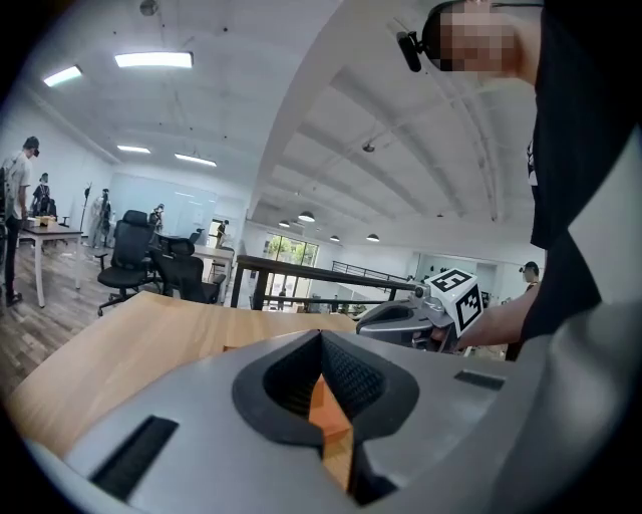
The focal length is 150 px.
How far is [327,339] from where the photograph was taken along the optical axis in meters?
0.10

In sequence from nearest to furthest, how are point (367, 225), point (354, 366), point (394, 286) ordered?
1. point (354, 366)
2. point (394, 286)
3. point (367, 225)

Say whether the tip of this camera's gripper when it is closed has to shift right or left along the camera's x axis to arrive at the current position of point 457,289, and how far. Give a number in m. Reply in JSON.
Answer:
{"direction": "right", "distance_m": 0.183}

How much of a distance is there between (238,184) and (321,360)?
5962mm

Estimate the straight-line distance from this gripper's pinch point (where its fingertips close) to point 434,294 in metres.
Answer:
0.19

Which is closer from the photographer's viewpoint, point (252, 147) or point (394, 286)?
point (394, 286)

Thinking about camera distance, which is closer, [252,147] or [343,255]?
[252,147]

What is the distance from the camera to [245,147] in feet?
11.52

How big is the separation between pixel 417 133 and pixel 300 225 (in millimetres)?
5453

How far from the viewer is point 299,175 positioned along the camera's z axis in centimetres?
468.4

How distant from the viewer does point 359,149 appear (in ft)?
10.32

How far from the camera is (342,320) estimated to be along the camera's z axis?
909 millimetres

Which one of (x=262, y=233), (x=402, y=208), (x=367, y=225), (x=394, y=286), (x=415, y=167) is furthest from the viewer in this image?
(x=367, y=225)

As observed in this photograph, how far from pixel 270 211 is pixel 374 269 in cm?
542.7

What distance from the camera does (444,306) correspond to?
0.576ft

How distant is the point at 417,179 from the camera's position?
3614mm

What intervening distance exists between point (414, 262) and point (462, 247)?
2.03m

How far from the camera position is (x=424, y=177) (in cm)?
340.1

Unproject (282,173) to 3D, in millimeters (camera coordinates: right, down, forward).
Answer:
(-1319, -2888, 4700)

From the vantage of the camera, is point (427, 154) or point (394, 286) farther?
point (427, 154)

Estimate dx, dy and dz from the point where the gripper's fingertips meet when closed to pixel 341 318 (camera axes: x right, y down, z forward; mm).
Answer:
(124, 342, 827)

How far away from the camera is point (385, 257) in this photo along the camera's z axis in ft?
21.18

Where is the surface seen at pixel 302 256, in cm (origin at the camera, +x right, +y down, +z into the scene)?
(-83.4, -5.5, 673.4)

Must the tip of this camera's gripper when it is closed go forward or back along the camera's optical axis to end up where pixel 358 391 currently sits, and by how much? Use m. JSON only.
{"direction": "back", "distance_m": 0.048}

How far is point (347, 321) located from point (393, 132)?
3190 mm

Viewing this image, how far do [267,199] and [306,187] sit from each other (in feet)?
6.92

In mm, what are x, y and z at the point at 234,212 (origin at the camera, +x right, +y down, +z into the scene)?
(-3102, -1626, 4877)
